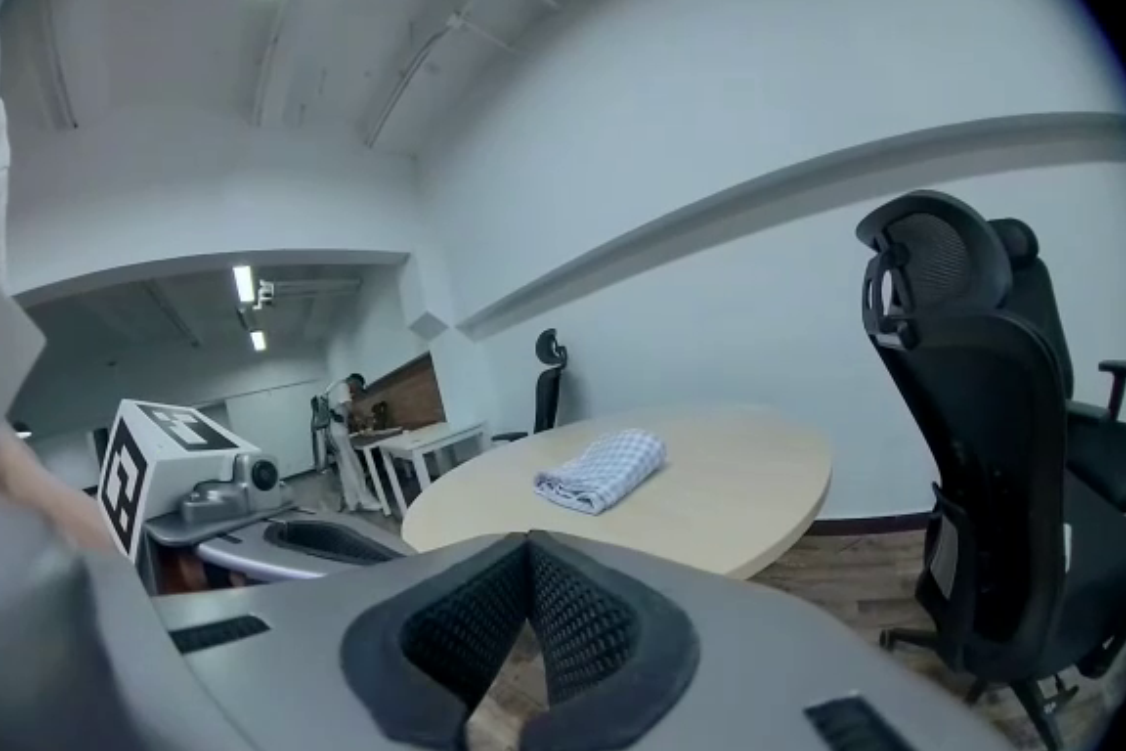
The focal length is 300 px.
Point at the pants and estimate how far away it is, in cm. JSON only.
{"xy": [601, 468], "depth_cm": 53.6}
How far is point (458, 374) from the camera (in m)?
2.216
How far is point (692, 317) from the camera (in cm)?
118.5
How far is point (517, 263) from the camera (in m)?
1.632
